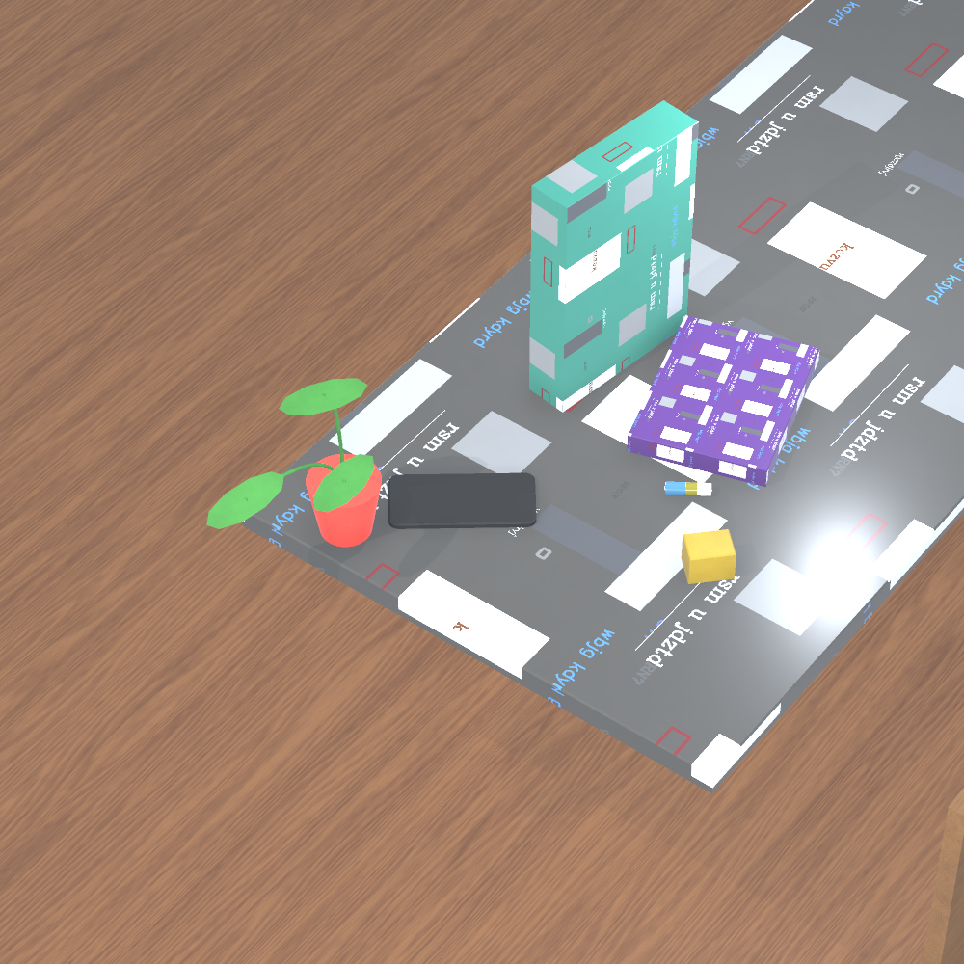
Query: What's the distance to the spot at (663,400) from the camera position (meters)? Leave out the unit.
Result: 3.41
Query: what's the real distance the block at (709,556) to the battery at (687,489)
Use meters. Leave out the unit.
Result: 0.13
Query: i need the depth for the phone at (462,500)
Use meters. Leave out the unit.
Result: 3.33
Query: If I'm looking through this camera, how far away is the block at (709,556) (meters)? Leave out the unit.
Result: 3.23
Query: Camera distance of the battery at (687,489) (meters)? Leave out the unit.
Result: 3.34
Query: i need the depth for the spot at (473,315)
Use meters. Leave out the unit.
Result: 3.55
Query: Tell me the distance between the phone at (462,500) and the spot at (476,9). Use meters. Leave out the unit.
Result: 2.02
